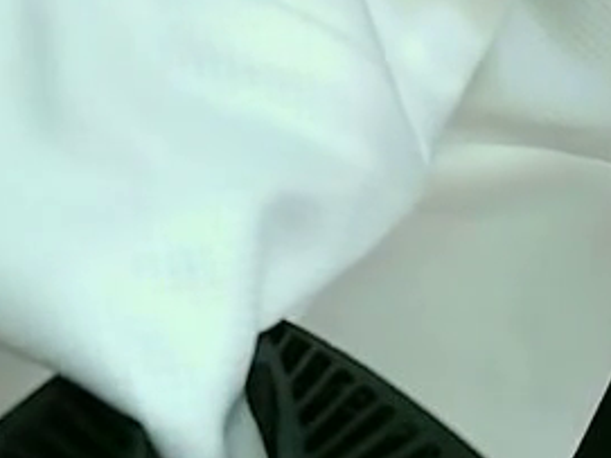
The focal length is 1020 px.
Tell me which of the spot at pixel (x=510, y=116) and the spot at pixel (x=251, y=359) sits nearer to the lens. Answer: The spot at pixel (x=251, y=359)
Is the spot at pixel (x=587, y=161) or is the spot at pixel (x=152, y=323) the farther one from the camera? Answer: The spot at pixel (x=587, y=161)
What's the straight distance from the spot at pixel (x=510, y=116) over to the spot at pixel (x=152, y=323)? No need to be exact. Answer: 82 millimeters
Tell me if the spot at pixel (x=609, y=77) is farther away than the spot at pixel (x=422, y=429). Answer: Yes
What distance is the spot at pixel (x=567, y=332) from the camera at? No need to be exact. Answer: 190 millimeters
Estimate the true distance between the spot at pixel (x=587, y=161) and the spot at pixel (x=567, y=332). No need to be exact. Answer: 32 millimeters
